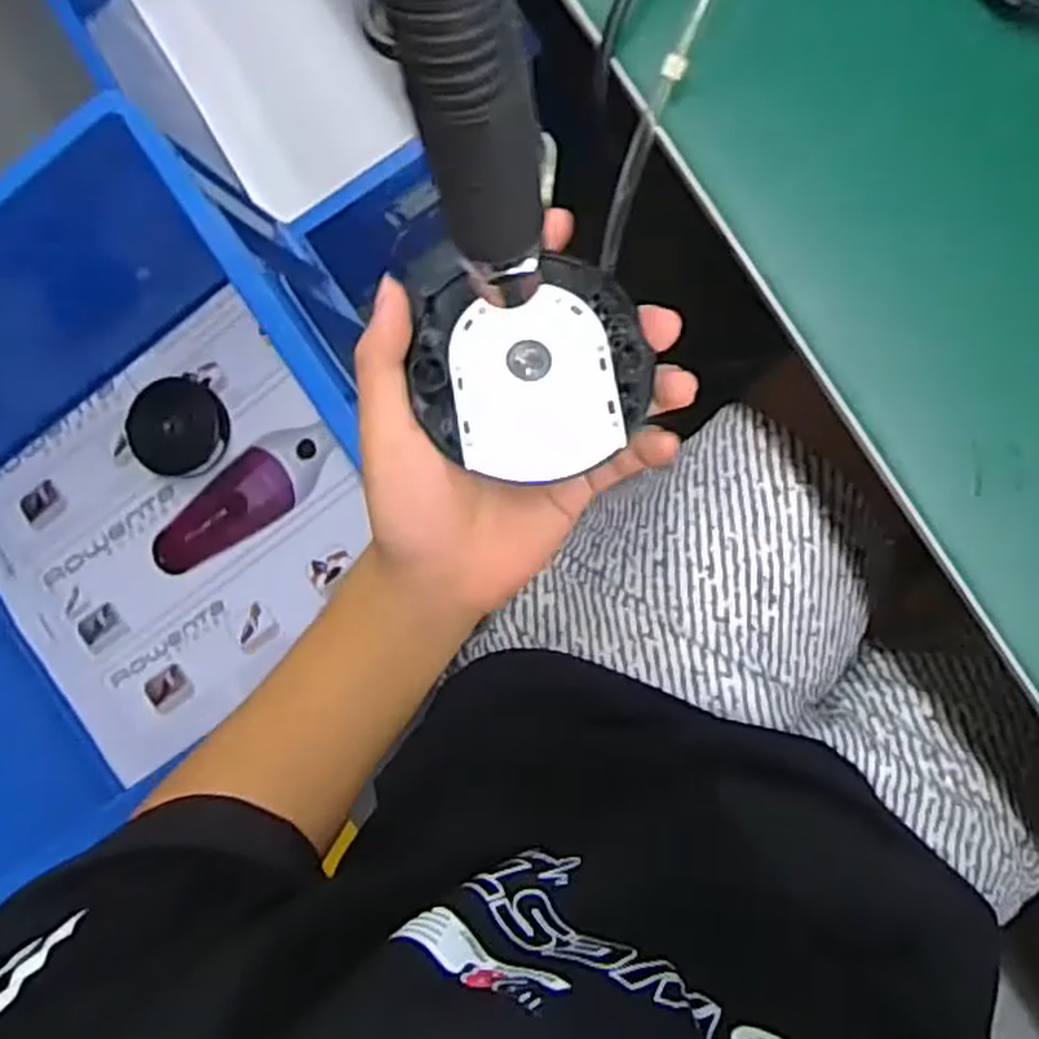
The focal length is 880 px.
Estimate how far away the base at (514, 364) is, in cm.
34.2
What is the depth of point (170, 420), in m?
0.850
